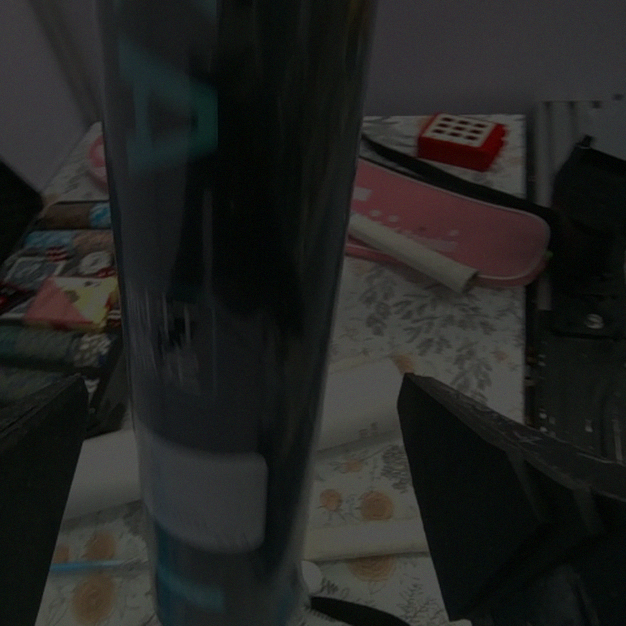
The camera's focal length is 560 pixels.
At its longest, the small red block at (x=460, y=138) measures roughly 10.5 cm.
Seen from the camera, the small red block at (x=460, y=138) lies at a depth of 72.0 cm.
